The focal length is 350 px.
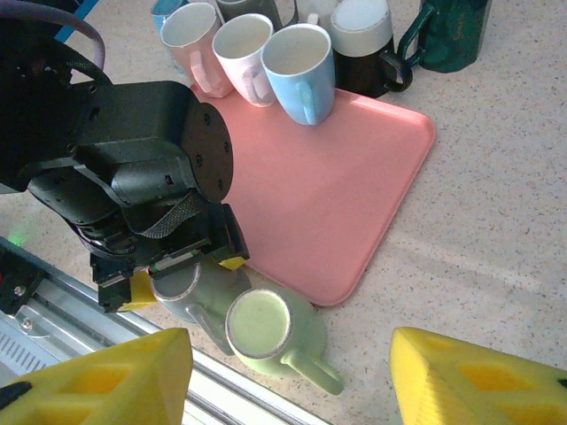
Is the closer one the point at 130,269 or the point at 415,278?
the point at 130,269

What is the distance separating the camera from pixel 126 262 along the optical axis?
0.868 ft

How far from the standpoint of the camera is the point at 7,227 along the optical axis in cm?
54.8

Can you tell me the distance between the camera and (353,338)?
35.3cm

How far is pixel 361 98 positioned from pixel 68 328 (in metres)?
0.486

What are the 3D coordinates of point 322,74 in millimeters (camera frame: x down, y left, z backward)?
(-160, -43, -391)

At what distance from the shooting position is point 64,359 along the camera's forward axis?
426 millimetres

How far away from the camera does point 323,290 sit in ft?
1.241

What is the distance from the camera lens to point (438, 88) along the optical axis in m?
0.451

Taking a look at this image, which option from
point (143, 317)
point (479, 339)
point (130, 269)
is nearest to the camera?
point (130, 269)

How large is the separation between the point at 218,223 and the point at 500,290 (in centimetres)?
27.9

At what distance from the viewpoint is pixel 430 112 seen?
44.0cm

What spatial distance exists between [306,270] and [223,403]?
0.164m

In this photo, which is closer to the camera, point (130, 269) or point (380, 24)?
point (130, 269)

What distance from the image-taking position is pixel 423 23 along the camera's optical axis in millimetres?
408

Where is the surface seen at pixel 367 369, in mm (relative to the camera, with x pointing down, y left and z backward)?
(151, -81, -338)

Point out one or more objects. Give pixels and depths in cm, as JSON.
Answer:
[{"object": "pink tray", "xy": [328, 177], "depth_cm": 43.5}, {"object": "grey mug", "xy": [190, 288], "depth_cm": 30.7}, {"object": "light green mug", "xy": [266, 328], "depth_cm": 27.7}]

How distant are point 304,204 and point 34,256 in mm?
409
